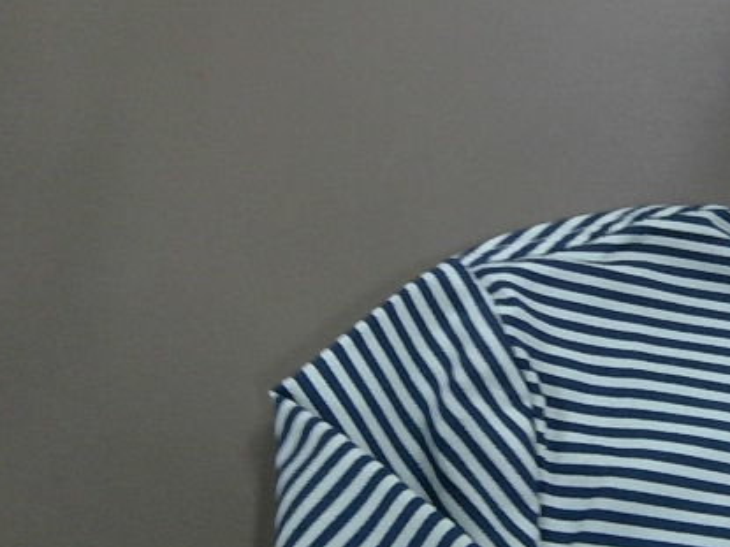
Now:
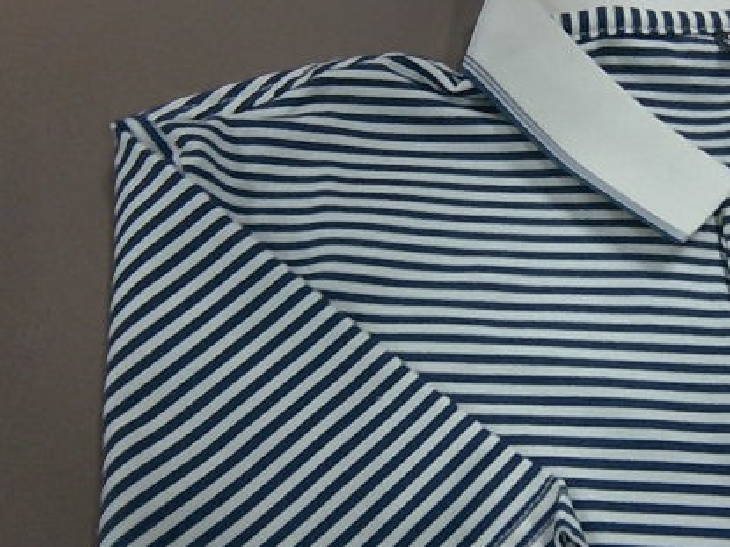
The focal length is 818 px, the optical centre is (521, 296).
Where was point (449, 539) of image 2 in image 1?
out of view
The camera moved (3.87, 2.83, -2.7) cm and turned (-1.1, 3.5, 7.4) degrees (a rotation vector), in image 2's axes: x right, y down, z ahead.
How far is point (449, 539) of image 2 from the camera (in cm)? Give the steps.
Match in image 1: out of view, so can't triangulate
Estimated depth ≈ 22.9 cm
